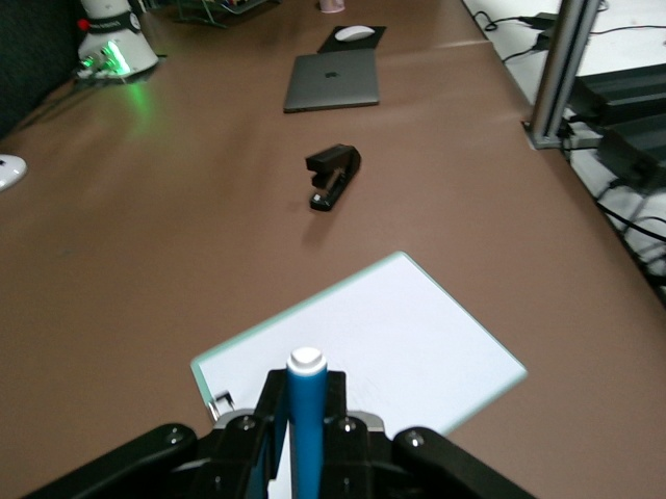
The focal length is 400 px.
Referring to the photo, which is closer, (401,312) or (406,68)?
(401,312)

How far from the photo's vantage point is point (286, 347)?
473mm

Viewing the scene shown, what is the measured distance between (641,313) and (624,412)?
0.439 ft

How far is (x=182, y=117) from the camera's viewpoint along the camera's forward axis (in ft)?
3.032

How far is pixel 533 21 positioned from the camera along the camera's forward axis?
111.7cm

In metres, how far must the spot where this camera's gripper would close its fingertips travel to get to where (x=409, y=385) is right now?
0.289

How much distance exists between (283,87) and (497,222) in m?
0.643

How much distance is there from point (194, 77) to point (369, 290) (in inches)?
34.84

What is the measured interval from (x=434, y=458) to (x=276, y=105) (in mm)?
919

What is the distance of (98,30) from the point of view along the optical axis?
1054mm

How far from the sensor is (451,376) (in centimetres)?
42.9

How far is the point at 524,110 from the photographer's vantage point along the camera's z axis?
799 millimetres

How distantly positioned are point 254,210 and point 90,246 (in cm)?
26.6

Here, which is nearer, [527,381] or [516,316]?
[527,381]

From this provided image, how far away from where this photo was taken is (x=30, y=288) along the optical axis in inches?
22.98

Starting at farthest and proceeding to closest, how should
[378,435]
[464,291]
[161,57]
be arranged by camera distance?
[161,57] → [464,291] → [378,435]

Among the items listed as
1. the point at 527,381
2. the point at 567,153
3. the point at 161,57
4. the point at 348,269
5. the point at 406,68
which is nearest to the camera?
the point at 527,381

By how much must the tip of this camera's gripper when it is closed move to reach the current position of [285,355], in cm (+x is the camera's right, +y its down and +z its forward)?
(-4.7, 6.0, 30.2)

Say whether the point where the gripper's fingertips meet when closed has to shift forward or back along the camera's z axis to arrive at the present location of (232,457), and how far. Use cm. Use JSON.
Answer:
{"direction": "back", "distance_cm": 6.1}

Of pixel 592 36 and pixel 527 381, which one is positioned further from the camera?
pixel 592 36

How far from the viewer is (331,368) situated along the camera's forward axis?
0.447 meters

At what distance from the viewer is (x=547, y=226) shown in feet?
1.882

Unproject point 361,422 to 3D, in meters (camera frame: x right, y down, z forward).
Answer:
(0.008, 0.051, 0.120)

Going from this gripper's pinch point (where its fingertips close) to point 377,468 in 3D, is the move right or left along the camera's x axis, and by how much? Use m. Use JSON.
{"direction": "right", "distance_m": 0.022}

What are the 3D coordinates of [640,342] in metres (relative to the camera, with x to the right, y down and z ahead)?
(0.334, 0.100, 0.437)

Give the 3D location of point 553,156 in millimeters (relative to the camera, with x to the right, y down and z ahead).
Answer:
(373, -163, 686)

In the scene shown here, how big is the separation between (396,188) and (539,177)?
23.1 cm
